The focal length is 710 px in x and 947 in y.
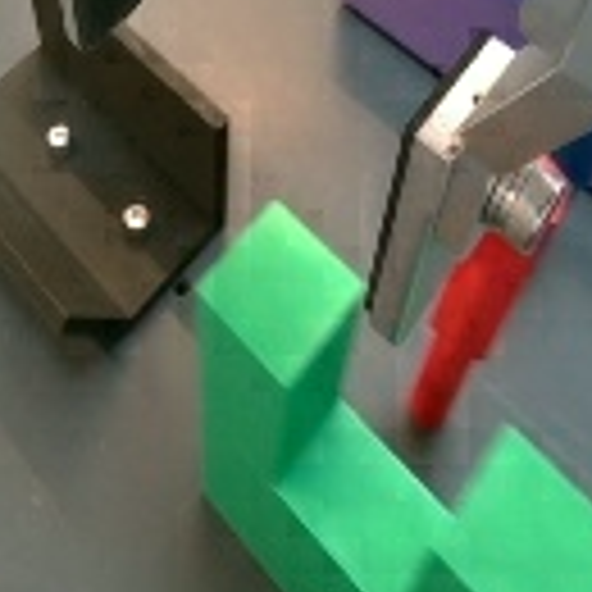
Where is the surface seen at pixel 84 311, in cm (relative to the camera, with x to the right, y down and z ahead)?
(-7.7, 0.4, 24.9)

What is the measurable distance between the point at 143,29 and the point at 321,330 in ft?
0.738

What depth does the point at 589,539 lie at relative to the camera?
0.157 m

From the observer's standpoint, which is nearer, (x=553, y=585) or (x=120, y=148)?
(x=553, y=585)

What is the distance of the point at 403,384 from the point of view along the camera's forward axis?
11.10 inches

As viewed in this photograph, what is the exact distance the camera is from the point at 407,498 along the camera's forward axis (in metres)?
0.205

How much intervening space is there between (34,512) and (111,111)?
13.8 centimetres

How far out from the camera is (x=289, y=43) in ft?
1.165

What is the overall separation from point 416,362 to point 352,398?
1.12 inches

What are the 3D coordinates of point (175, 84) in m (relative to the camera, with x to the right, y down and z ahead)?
(-0.047, -0.062, 0.271)

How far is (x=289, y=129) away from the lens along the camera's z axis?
13.06 inches

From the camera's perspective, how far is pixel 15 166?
301 mm

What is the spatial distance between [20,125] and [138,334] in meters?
0.099

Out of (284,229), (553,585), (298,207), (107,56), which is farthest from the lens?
(298,207)

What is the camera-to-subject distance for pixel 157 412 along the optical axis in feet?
0.875

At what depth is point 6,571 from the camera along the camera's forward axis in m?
0.236

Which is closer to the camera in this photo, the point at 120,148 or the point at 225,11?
the point at 120,148

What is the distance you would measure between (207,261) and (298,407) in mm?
126

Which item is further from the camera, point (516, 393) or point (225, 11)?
point (225, 11)

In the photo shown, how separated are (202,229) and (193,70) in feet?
0.255

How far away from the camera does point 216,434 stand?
21.4cm

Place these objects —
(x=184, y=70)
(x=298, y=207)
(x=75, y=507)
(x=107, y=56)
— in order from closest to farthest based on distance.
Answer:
(x=75, y=507) < (x=107, y=56) < (x=298, y=207) < (x=184, y=70)

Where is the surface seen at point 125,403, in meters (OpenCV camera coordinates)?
(-0.066, 0.031, 0.267)
